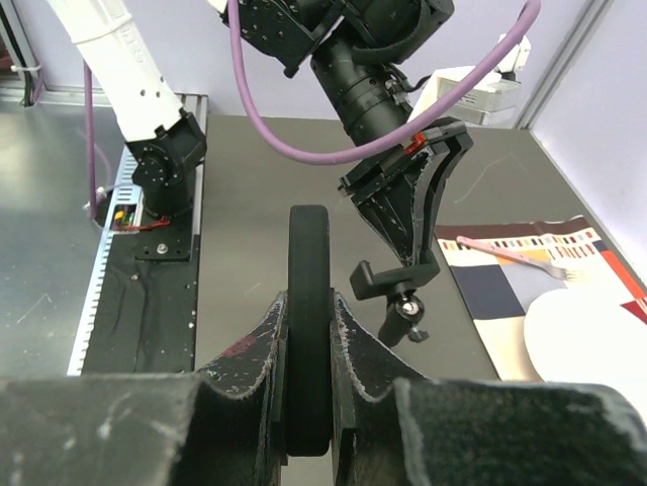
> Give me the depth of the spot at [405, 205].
Roughly 0.330 m from the viewpoint.
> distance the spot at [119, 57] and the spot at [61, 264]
The distance is about 0.266 m.
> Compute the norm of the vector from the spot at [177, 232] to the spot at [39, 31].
Around 0.437 m.
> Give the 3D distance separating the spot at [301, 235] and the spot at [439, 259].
roughly 0.527 m
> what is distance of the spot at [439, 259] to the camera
0.606 m or so.
